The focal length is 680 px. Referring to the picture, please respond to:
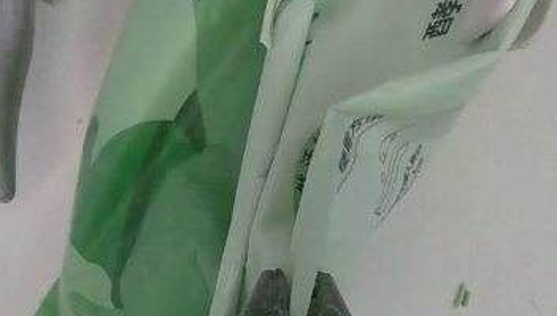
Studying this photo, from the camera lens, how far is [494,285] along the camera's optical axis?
0.732ft

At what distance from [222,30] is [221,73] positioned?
0.55 inches

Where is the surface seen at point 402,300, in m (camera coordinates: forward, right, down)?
(0.232, 0.043, 0.050)

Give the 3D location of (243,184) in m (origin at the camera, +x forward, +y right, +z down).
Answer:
(0.167, -0.008, 0.007)

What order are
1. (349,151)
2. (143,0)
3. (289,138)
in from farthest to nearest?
(143,0)
(289,138)
(349,151)

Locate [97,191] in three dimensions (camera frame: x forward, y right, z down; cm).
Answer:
(23.3, -6.1, 1.2)

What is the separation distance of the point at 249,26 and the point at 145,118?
4.7 cm

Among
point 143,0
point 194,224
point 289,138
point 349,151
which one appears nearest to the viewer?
point 349,151

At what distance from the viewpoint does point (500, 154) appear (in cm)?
23.5

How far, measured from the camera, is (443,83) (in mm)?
144

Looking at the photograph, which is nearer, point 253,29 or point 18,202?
point 253,29

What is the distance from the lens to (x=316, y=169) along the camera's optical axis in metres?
0.136

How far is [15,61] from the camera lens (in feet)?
0.900

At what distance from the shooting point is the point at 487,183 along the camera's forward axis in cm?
23.3

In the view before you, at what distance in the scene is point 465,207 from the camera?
23.4cm

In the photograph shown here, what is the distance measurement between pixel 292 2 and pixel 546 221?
0.362ft

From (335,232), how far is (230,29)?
0.113 m

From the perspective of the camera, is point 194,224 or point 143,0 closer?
point 194,224

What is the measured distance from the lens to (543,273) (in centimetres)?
21.9

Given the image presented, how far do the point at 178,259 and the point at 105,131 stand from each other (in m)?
0.054

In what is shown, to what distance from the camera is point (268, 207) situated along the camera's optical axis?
159 millimetres

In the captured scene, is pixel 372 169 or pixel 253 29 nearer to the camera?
pixel 372 169
